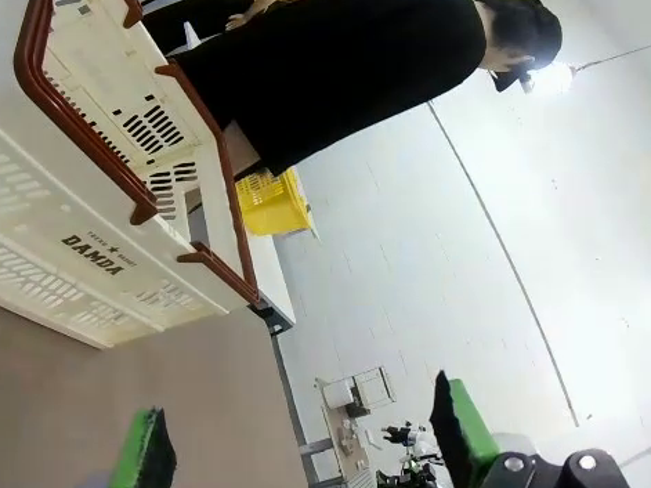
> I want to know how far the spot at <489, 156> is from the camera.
4046 millimeters
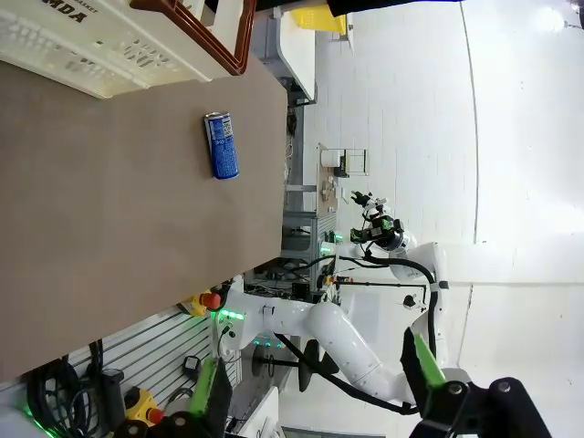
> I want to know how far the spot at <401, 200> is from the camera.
3909 millimeters
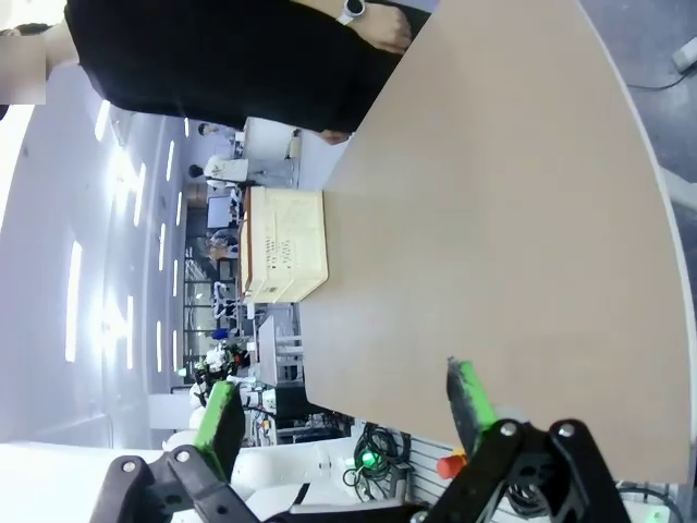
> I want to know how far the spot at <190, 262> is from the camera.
5024 millimeters
